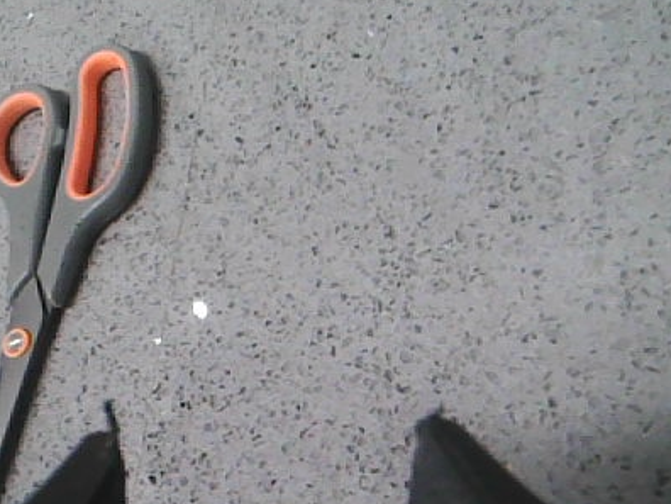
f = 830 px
What length does the scissors handle located at (x=85, y=206) have? Tell me briefly.
8.6cm, roughly.
